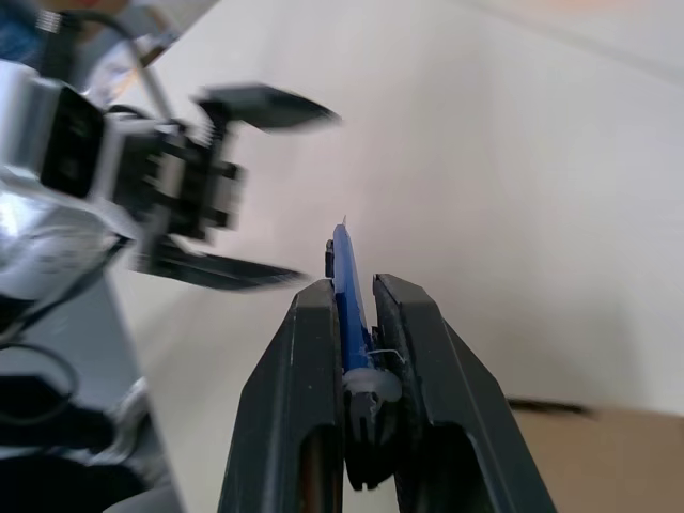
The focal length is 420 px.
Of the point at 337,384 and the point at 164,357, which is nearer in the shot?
the point at 337,384

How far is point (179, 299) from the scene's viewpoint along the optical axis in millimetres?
338

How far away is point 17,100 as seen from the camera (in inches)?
6.34

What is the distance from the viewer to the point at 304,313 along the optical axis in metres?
0.075

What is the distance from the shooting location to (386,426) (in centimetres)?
6.2

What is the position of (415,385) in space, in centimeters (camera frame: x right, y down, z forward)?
(1.2, 1.9, 6.2)

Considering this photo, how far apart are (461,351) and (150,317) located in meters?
0.324

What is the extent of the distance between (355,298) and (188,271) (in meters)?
0.135

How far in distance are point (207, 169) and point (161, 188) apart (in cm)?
2.6

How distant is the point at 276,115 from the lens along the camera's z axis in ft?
0.698

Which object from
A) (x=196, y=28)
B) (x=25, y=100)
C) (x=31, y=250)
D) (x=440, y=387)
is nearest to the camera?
(x=440, y=387)

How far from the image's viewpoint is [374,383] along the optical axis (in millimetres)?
66

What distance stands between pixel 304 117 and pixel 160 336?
0.215 meters

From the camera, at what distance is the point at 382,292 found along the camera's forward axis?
0.286 ft

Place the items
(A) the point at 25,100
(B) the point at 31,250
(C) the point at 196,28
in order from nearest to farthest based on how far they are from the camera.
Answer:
(A) the point at 25,100 → (B) the point at 31,250 → (C) the point at 196,28

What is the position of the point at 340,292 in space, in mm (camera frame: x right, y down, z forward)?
(1, 8, 94)

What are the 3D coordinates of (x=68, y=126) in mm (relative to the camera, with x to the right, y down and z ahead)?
(-110, -53, 173)

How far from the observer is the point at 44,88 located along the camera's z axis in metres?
0.164

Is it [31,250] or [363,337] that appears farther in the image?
[31,250]

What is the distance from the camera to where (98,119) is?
0.190 m

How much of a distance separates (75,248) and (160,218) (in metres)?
0.100

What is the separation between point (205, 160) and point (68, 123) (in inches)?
2.46

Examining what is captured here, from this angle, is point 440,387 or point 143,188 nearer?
point 440,387
